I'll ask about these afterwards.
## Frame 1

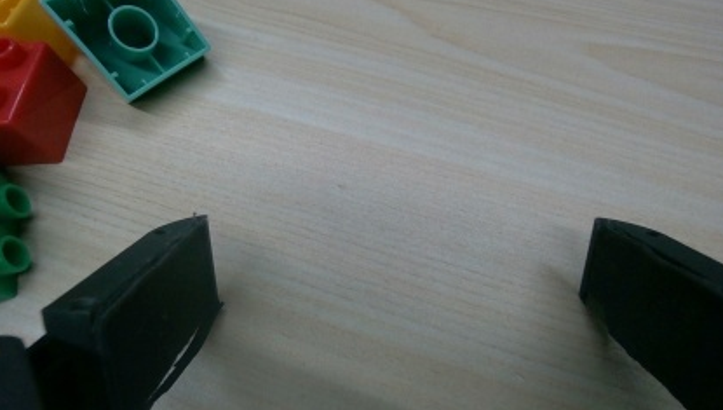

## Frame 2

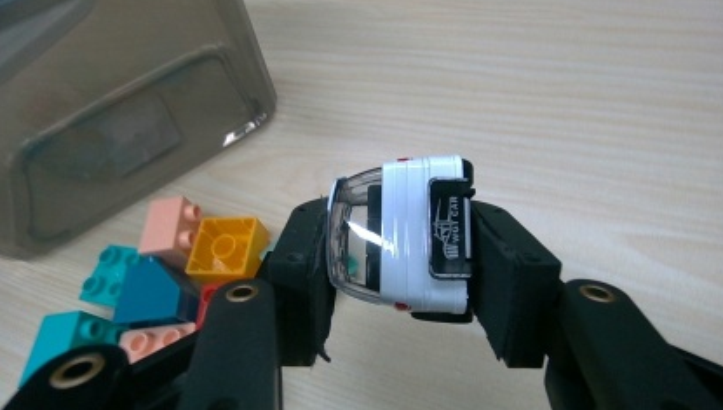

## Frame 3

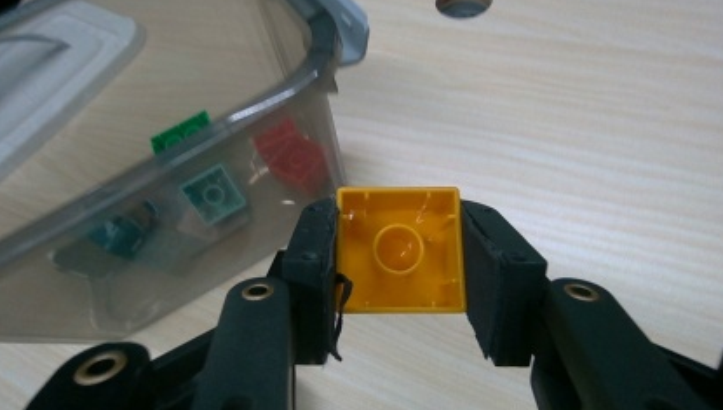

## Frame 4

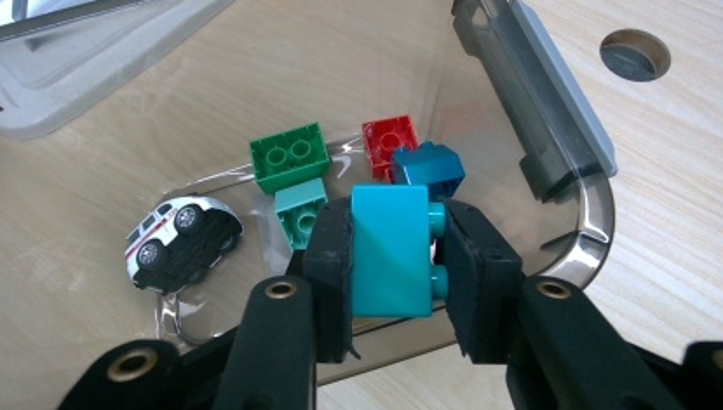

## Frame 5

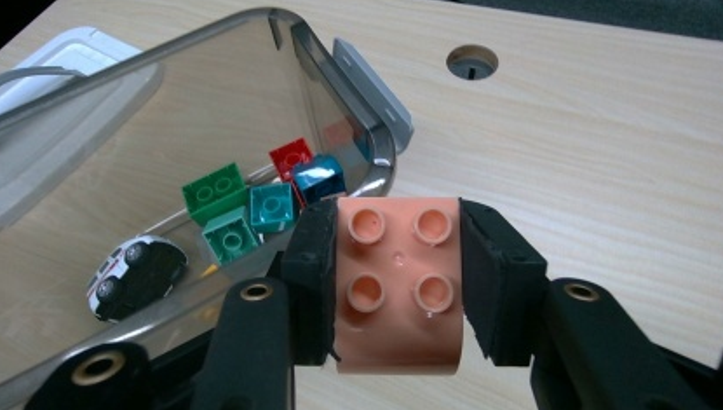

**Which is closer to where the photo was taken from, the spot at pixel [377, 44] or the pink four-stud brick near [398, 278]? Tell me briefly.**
The pink four-stud brick near [398, 278] is in front.

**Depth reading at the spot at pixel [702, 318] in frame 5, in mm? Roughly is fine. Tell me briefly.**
Somewhere near 243 millimeters.

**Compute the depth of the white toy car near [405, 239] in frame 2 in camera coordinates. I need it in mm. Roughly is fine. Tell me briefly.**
The white toy car near [405, 239] in frame 2 sits about 88 millimeters away.

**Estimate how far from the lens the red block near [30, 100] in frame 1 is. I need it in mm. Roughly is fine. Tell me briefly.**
Roughly 106 millimeters.

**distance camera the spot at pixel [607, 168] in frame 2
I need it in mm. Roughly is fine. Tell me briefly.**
203 millimeters from the camera.

